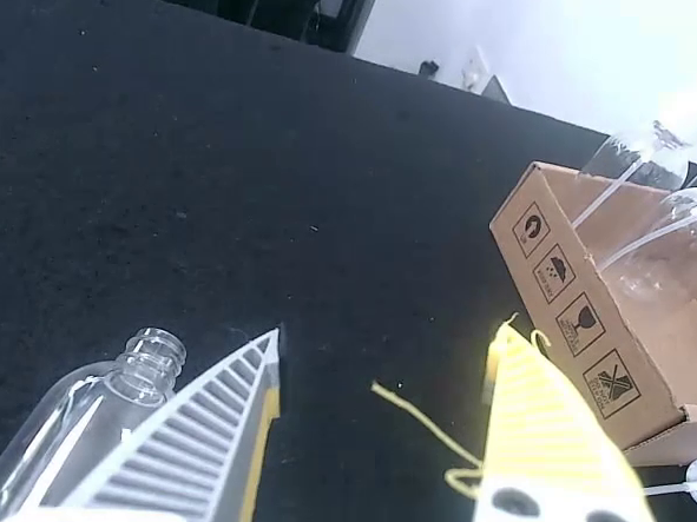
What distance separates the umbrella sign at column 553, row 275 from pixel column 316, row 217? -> approx. 0.144 m
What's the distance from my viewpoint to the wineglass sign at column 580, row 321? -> approx. 0.293 m
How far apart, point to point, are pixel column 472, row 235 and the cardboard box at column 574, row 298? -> approx. 0.089 m
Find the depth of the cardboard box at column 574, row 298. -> approx. 0.299 m
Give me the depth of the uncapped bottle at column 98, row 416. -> approx. 0.190 m
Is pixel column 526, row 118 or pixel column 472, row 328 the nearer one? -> pixel column 472, row 328
